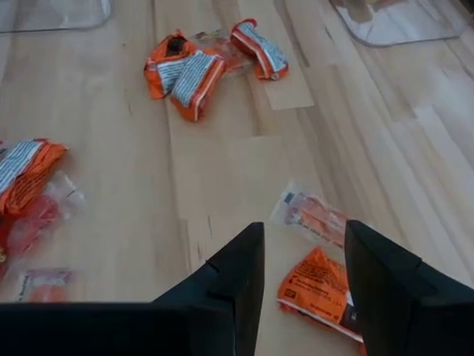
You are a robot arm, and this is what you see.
The orange packet at (313,295) sits 106mm from the gripper's fingertips.
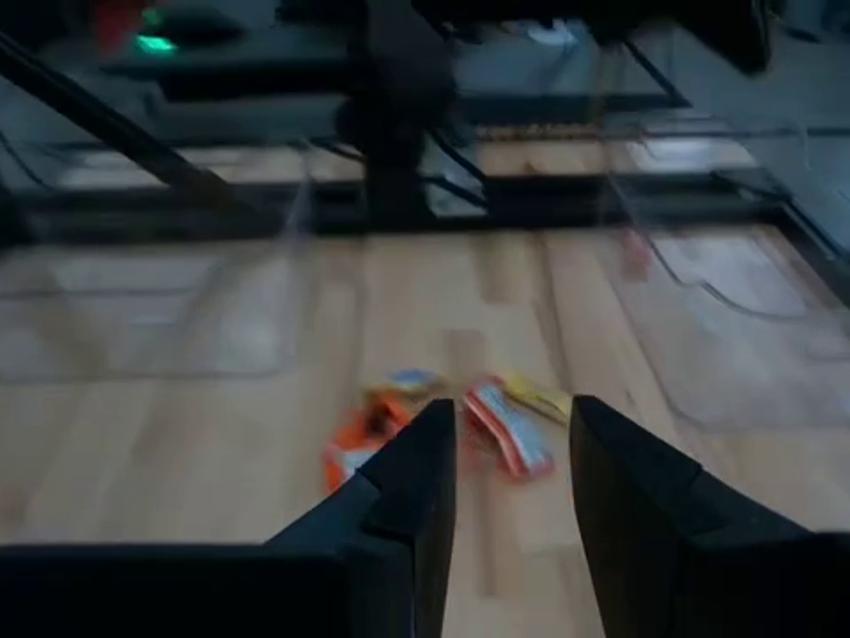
The red Hi-Chew sweet sits 239mm from the gripper's fingertips.
